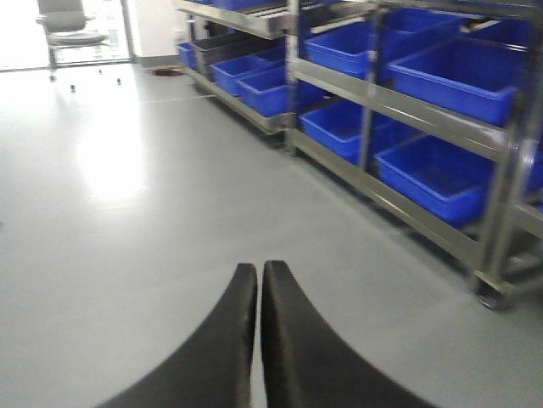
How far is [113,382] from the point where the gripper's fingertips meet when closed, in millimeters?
1248

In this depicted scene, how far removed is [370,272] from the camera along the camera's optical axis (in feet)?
5.13

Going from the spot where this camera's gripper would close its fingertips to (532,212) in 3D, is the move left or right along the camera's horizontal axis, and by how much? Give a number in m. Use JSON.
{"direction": "right", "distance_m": 0.773}

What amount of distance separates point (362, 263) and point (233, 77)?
1654mm

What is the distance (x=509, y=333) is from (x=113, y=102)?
318.8 cm

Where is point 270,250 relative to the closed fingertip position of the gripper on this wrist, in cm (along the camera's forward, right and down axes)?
(157.3, 3.5, 23.2)

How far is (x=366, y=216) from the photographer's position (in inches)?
75.02

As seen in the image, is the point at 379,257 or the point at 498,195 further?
the point at 379,257

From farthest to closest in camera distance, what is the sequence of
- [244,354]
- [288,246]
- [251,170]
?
[251,170]
[288,246]
[244,354]

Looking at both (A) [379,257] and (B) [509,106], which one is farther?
(A) [379,257]

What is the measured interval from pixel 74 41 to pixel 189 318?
3.38 m

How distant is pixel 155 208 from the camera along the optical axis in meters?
1.99

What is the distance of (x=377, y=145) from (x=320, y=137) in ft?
1.20

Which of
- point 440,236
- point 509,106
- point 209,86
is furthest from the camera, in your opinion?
point 209,86

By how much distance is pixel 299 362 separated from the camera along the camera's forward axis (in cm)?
7.1

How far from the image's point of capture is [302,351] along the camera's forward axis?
0.07m

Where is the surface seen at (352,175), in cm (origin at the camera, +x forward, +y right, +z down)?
(198.5, 43.1, -4.6)

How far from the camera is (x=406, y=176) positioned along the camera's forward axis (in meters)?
1.64

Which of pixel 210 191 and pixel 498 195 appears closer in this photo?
pixel 498 195

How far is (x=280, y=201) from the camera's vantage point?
2043 millimetres

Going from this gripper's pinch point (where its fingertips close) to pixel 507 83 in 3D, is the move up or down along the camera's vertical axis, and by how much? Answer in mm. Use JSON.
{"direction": "up", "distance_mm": 388}

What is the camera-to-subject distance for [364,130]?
6.028 ft

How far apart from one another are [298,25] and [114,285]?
5.123 feet

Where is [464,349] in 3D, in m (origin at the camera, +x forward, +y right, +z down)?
(1.250, 0.600, 0.486)

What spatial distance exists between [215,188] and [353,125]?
33.02 inches

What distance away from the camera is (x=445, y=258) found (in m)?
1.63

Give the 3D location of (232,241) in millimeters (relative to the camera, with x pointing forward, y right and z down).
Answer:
(1751, -123, 236)
